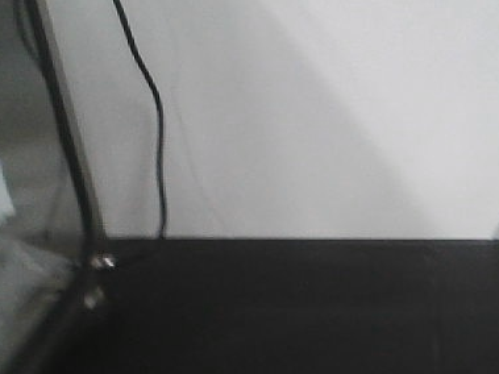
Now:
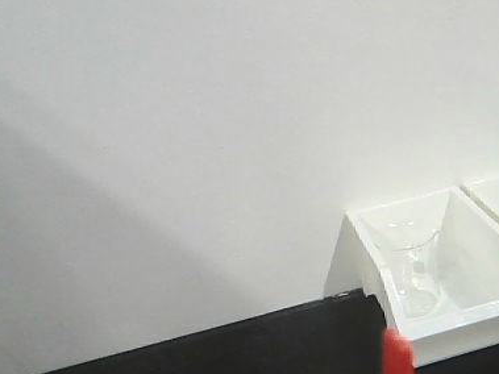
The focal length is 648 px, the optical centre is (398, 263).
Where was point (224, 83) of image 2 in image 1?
[466, 15]
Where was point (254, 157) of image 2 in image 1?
[471, 91]
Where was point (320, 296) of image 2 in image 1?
[490, 237]
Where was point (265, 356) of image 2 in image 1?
[432, 276]
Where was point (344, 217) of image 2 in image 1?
out of view
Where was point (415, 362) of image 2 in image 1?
out of view
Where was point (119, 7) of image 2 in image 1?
out of view
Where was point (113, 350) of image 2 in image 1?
[302, 235]
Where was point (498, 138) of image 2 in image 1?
out of view
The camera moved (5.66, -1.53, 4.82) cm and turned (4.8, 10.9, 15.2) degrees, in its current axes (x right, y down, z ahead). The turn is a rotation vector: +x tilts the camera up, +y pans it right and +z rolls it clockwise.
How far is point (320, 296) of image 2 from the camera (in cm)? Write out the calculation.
Same point in image 1: (490, 237)
Lens distortion: small
With the camera's turn undone = (490, 237) rotated by (-4.8, -10.9, -15.2) degrees = (365, 284)
Parallax in x = 365 - 320 = 45 px
Pixels from centre = 365 - 398 = -33 px
Depth = (focal length · move right - pixels from centre · move ahead) / parallax = (648 · 5.66 - (-33) · 4.82) / 45 = (3667.68 - (-159.06)) / 45 = 3826.74 / 45 = 85.0 cm
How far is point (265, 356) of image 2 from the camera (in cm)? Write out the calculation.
Same point in image 1: (432, 276)
Lens distortion: small
With the camera's turn undone = (432, 276) rotated by (-4.8, -10.9, -15.2) degrees = (319, 337)
Parallax in x = 319 - 265 = 54 px
Pixels from centre = 319 - 398 = -79 px
Depth = (focal length · move right - pixels from centre · move ahead) / parallax = (648 · 5.66 - (-79) · 4.82) / 54 = (3667.68 - (-380.78)) / 54 = 4048.46 / 54 = 75.0 cm
